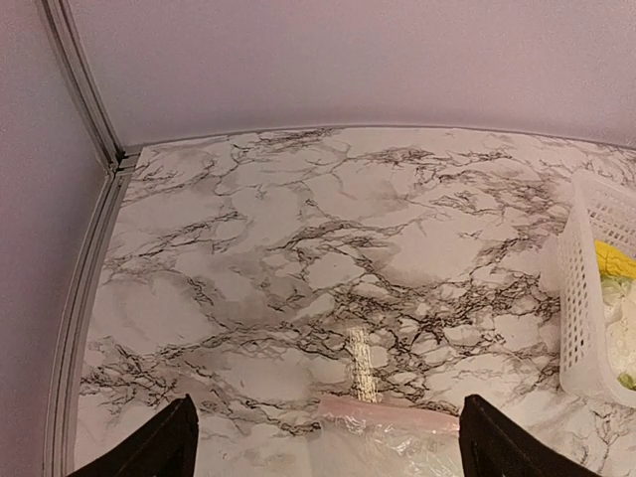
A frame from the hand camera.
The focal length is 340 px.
Input: From where this photo was taken, how far away is the spot at (474, 19)?
Output: Estimated at 37.0 cm.
Input: Depth estimate for the spot at (480, 38), please.
Output: It's 39.4 cm away.
Input: How far is the spot at (555, 97) from me, looking through this camera?
Output: The spot at (555, 97) sits about 47.3 cm away.
Input: Compute the depth of the spot at (243, 73) in camera coordinates.
Output: 41.9 cm from the camera.
Input: How much distance separates the camera from the spot at (345, 232)?
Output: 37.0 cm or so.
Input: How far back from the lens is the spot at (390, 178)?
Output: Around 42.1 cm.
Input: How far is the spot at (113, 97) from me, looking through this camera?
Output: Roughly 40.8 cm from the viewpoint.
